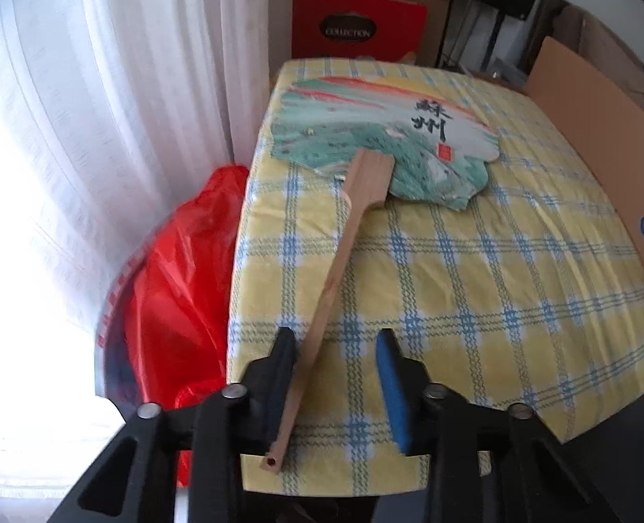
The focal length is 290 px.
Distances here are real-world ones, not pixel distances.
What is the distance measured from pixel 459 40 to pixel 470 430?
1208mm

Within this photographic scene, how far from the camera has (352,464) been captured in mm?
93

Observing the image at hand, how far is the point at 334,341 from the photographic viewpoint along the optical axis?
0.393 feet

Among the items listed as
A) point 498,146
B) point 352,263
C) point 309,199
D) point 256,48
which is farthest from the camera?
point 256,48

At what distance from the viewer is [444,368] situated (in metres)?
0.113

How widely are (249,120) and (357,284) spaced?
0.274 meters

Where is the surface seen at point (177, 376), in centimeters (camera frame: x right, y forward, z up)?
(-13.3, 22.7, -10.5)

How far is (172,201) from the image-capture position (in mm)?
341

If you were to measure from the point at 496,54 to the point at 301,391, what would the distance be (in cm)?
131.2

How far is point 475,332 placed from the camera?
0.398 feet

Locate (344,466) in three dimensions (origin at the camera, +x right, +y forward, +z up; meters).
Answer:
(0.008, 0.092, -0.080)

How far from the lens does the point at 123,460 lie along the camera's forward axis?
4.7 centimetres

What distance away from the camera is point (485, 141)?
198mm

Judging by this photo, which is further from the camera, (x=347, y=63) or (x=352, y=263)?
(x=347, y=63)

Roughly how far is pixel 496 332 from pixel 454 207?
0.076 metres

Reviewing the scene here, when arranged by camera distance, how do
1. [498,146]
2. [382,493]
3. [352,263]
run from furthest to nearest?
[498,146], [352,263], [382,493]

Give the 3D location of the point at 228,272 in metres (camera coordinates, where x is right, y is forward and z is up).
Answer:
(-0.088, 0.264, -0.010)

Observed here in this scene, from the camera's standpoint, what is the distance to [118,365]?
24.6cm

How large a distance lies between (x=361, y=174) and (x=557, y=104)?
1.098 ft

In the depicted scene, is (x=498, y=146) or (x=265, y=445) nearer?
(x=265, y=445)

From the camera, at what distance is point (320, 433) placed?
99mm

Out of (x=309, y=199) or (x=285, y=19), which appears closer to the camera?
(x=309, y=199)

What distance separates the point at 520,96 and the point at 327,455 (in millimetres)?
465
